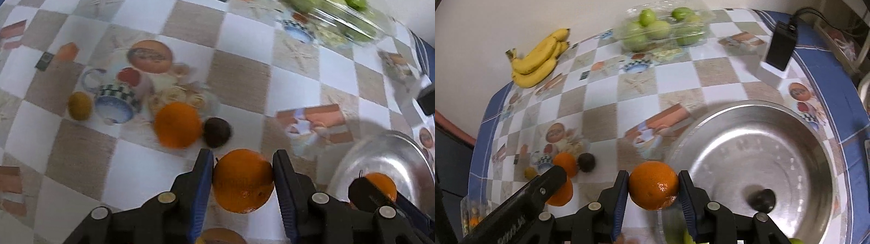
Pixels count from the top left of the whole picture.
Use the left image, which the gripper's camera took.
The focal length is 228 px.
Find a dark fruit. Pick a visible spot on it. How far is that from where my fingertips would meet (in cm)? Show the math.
Where the fingertips would meet: at (240, 154), depth ≈ 13.1 cm
Dark fruit: at (216, 131), depth ≈ 19.4 cm
Ahead = object depth - fingertip depth = 19.4 - 13.1 = 6.3 cm
Right of the fingertips ≈ -2.0 cm
Down from the fingertips ≈ -0.4 cm
Total distance = sqrt(ahead^2 + right^2 + down^2) = sqrt(6.3^2 + (-2.0)^2 + (-0.4)^2) = 6.6 cm
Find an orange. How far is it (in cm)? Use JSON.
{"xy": [243, 181], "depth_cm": 10.8}
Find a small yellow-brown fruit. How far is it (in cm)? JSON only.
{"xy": [79, 106], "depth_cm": 16.5}
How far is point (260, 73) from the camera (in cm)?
25.0
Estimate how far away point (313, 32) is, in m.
0.306
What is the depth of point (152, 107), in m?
0.205
